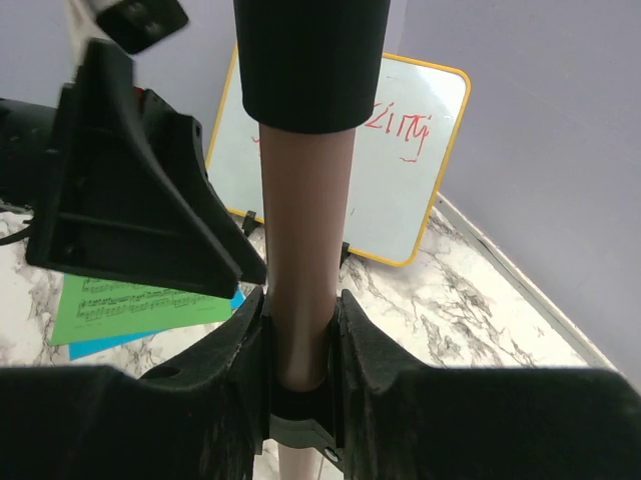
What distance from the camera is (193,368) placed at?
7.4 centimetres

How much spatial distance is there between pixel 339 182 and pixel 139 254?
12.9 centimetres

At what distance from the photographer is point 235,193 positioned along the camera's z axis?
604 mm

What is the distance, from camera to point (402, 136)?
1.770 ft

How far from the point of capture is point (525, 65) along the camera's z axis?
0.532 meters

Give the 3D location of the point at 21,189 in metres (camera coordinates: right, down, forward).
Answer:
(-0.148, -0.026, 0.190)

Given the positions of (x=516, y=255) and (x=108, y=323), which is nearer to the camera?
(x=108, y=323)

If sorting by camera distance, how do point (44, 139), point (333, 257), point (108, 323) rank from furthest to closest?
point (108, 323) > point (44, 139) > point (333, 257)

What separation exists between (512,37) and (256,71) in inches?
23.75

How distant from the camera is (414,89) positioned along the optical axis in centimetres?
53.0

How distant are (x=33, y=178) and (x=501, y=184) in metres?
0.606

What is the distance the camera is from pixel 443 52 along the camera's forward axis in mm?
663

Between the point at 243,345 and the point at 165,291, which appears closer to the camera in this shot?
the point at 243,345

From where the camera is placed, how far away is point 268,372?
0.388ft

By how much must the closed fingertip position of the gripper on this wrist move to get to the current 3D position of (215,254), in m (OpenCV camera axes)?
(-0.042, -0.014, 0.026)

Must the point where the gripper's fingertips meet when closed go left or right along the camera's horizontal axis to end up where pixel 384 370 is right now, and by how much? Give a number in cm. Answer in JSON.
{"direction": "right", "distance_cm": 1.7}

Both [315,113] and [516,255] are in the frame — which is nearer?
[315,113]

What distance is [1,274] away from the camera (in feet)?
1.683

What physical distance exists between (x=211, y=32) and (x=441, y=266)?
19.87 inches

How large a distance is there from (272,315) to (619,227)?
0.525 meters

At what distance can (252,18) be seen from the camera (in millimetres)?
63

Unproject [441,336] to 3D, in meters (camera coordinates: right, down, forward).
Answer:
(0.154, 0.122, 0.512)

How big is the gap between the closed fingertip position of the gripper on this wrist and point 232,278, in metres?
0.044

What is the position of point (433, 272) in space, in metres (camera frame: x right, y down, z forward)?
(0.165, 0.045, 0.592)

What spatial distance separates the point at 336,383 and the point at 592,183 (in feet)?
1.674

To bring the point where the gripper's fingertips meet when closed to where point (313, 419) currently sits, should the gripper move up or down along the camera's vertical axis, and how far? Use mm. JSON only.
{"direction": "down", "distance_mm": 31}

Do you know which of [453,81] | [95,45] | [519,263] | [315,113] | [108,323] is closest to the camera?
[315,113]
